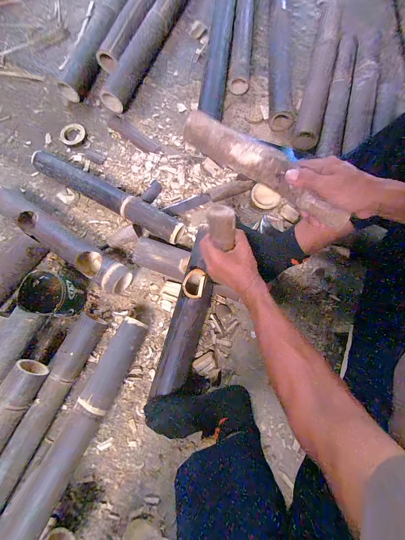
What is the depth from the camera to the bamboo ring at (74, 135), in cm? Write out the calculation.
Edges: (59, 135), (86, 135)
Real span across the view ≈ 8.5 cm
Apparent span = 86 − 59 = 27 px
Focal length ≈ 240 px
Distance from the camera = focal length × real span ÷ apparent span = 240 × 8.5 ÷ 27 = 75.6 cm
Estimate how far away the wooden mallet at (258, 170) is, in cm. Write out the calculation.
Edges: (186, 120), (348, 216)
Real span across the view ≈ 28.5 cm
Apparent span = √((348 − 186)² + (216 − 120)²) = 188 px
Distance from the camera = focal length × real span ÷ apparent span = 240 × 28.5 ÷ 188 = 36.4 cm
